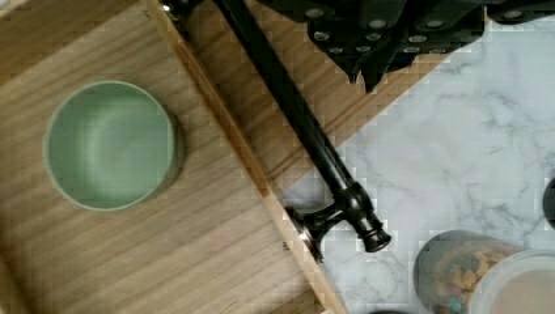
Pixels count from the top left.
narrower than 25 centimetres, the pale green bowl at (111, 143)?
yes
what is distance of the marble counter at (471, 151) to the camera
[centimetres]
41.8 centimetres
